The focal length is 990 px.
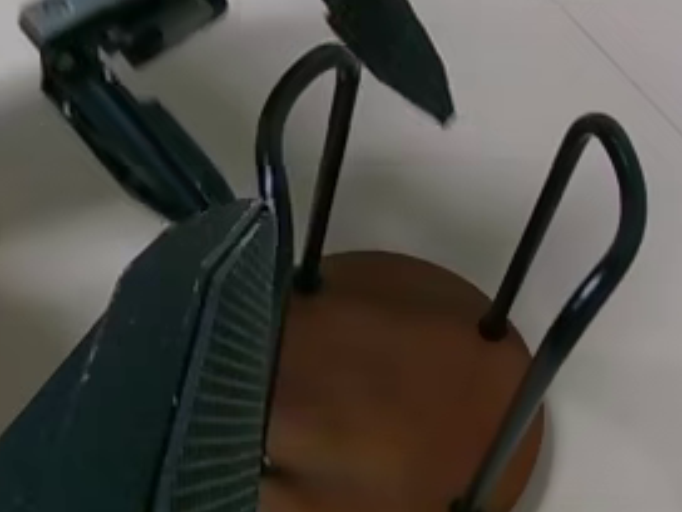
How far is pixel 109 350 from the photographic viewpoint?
7.4 centimetres

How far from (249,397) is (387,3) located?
20.5 cm

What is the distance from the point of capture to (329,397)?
31.1 centimetres

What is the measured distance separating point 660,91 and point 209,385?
1.229 ft

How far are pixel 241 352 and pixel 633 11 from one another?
1.293 feet

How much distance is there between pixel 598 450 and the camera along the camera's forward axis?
318 millimetres

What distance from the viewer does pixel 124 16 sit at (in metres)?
0.257

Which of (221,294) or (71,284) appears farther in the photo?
(71,284)

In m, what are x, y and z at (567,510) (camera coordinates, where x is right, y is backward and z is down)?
(0.069, -0.308, 0.076)

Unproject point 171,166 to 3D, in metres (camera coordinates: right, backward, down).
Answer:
(-0.043, -0.256, -0.023)

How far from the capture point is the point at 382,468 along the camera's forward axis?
0.987 feet

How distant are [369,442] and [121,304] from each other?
233mm

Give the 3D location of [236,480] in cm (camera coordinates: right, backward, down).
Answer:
(-0.8, -8.2, 1.8)

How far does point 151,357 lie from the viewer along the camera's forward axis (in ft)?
0.238

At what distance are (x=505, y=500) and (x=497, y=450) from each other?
2.9cm

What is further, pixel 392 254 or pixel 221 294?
pixel 392 254

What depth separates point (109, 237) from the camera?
1.104 ft

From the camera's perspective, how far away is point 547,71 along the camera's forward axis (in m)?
0.408

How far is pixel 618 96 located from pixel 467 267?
11.7 cm

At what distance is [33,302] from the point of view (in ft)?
1.063
